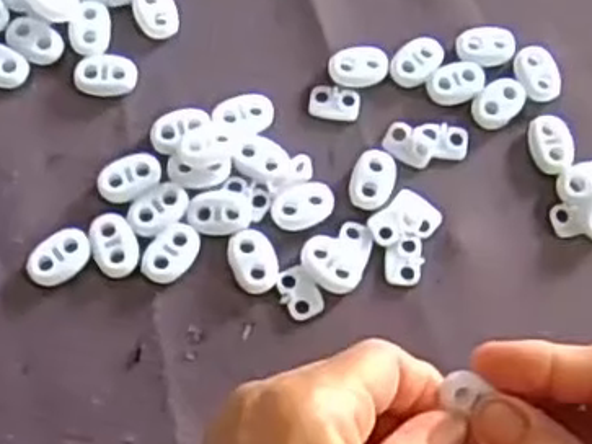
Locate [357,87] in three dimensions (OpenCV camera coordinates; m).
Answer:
(0.023, -0.051, 0.387)

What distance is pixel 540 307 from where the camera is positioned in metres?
0.362

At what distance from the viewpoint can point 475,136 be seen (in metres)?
0.383

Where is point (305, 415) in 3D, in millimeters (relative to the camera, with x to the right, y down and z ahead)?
(3, 51, 280)

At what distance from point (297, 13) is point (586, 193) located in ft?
0.417

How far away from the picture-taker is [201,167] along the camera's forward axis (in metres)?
0.365

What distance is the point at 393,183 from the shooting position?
1.217 feet

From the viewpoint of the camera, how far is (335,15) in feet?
1.297

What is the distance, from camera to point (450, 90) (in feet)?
1.268

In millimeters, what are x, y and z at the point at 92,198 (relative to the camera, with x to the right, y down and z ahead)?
(-72, -9, 369)

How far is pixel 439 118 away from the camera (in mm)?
385

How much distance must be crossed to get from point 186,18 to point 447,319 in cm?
14.9

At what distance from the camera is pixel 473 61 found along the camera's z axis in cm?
39.1

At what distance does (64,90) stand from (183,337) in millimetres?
104

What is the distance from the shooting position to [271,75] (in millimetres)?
384

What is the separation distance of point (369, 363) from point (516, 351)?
4.5cm

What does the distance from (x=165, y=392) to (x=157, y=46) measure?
0.130 meters
